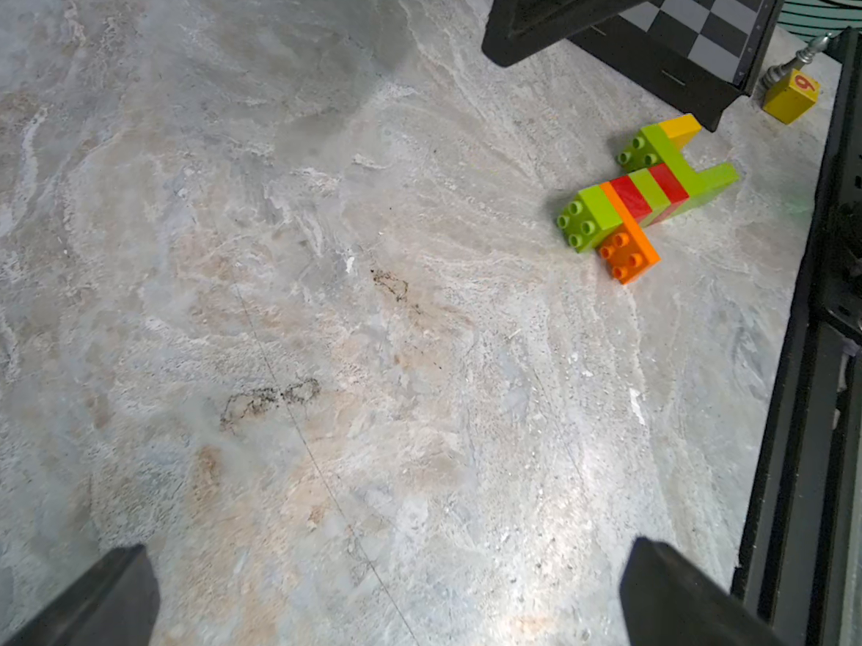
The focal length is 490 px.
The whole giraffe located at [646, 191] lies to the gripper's right.
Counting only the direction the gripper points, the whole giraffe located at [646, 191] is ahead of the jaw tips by 28.1 centimeters.
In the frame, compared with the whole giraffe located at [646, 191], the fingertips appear lower.
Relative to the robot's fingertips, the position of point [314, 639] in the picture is lower.
